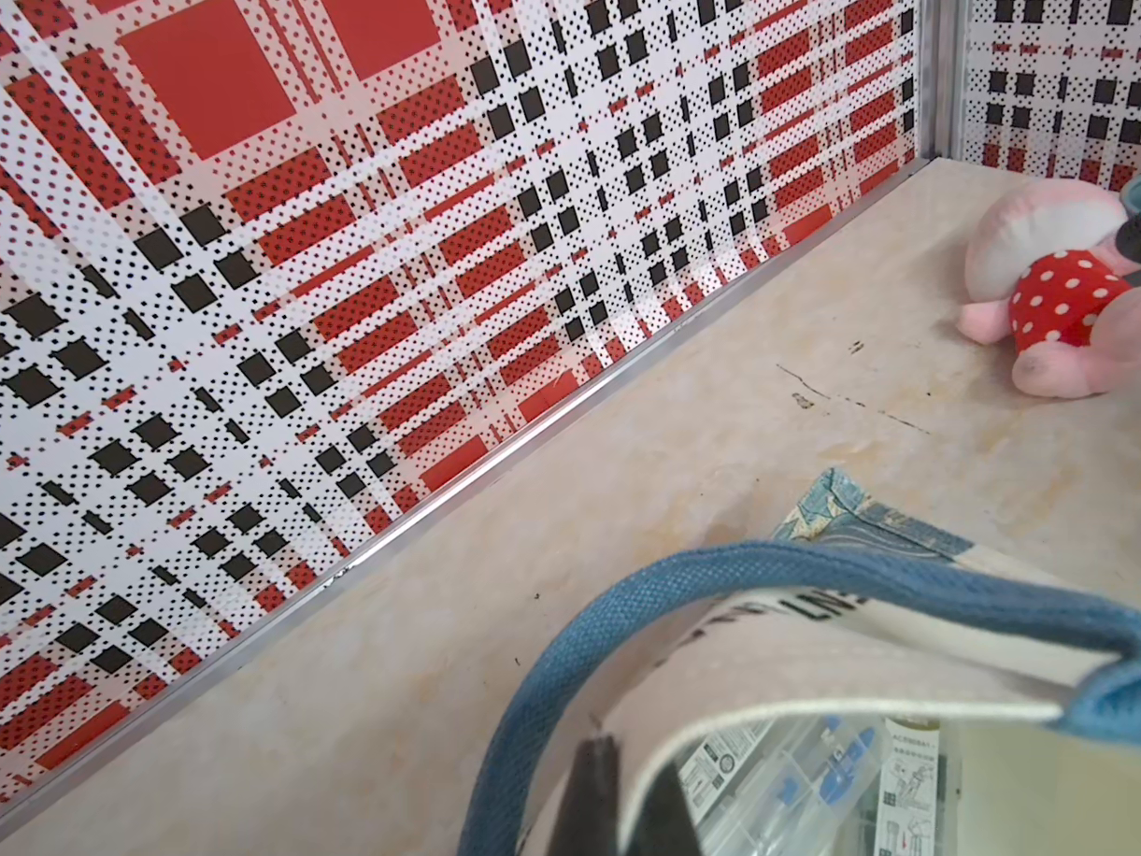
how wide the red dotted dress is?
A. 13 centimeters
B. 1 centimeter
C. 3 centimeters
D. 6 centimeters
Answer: D.
